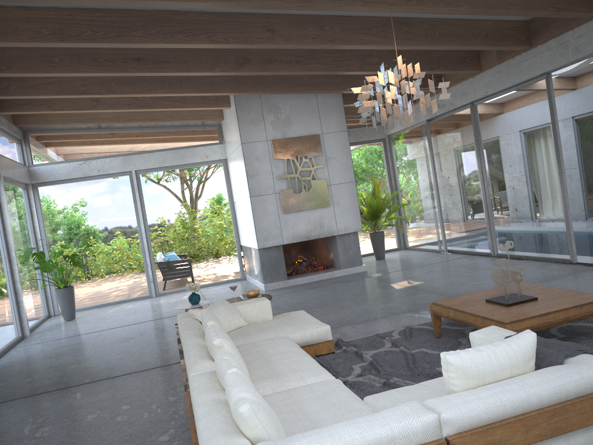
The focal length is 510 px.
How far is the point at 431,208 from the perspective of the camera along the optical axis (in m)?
10.8

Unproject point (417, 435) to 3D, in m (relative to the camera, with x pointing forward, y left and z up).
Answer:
(2.06, -0.49, -0.85)

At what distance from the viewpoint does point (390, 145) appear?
12.2 meters

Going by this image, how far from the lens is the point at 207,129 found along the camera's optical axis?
11156mm

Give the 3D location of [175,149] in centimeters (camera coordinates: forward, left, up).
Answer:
(1094, 257, 156)

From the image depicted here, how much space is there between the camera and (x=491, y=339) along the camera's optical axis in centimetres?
299

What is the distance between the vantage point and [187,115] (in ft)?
34.4

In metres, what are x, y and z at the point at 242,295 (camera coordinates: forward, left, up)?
(6.19, 0.65, -0.88)

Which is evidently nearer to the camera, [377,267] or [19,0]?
[19,0]

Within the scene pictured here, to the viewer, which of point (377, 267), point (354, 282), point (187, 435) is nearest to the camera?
point (187, 435)

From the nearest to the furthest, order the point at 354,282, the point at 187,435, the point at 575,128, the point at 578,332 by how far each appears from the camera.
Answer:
the point at 187,435 → the point at 578,332 → the point at 354,282 → the point at 575,128

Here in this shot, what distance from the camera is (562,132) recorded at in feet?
41.1

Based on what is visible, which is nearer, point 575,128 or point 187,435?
point 187,435

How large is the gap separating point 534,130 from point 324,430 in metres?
6.98

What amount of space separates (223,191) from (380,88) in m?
7.44

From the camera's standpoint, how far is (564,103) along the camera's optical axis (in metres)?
12.3

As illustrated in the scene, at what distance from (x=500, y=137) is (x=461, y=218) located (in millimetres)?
1972

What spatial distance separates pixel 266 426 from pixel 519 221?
7.29m

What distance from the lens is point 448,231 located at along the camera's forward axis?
34.3 feet

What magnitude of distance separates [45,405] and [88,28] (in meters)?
4.00

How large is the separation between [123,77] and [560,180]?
6.77 m

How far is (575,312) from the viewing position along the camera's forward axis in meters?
3.91

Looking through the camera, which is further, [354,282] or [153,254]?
[153,254]
